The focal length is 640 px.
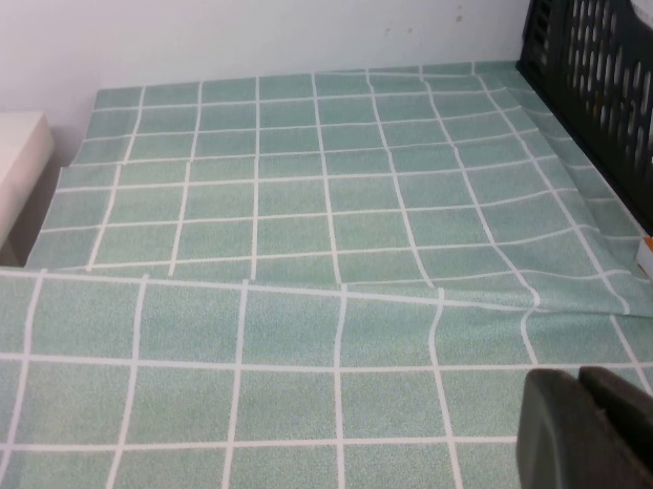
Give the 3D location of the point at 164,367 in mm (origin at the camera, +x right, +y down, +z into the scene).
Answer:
(-76, 58, 299)

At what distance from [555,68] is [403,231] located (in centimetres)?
22.8

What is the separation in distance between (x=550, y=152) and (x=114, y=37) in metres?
0.348

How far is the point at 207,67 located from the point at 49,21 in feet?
0.406

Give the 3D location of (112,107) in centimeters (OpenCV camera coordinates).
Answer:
(-17.2, -11.1, 52.1)

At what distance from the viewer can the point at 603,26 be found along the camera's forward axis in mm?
442

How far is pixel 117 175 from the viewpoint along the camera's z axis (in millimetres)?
444

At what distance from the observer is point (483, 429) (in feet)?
0.925

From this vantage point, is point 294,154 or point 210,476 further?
point 294,154

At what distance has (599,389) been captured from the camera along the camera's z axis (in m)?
0.102

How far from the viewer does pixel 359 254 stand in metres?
0.378

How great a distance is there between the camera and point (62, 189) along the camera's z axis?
1.403 feet

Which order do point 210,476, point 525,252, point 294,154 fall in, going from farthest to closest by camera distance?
point 294,154
point 525,252
point 210,476

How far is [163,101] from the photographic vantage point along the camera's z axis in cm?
52.8

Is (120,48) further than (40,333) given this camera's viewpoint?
Yes

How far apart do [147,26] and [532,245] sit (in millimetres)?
345

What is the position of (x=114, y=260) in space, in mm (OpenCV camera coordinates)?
(-123, 10, 374)

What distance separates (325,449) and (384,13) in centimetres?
39.0

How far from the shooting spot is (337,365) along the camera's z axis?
0.306 meters

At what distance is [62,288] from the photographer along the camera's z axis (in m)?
0.300

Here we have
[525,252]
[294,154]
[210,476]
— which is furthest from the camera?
[294,154]

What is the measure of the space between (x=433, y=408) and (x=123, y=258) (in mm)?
199

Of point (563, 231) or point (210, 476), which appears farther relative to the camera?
point (563, 231)
